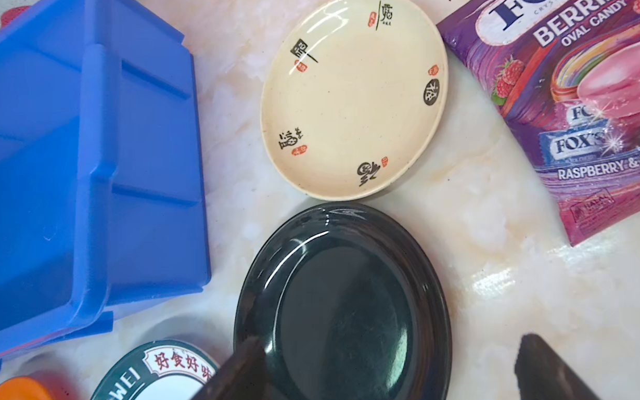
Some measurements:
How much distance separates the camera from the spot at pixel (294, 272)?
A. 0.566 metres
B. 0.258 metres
B.
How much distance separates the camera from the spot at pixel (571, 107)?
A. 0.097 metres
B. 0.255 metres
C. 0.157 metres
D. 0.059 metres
C.
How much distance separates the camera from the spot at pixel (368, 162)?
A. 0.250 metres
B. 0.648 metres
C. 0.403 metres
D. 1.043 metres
A.
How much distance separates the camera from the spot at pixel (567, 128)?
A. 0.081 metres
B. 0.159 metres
B.
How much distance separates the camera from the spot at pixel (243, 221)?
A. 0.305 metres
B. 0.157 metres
A.
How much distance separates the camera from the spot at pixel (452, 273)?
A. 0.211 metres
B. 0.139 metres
A.
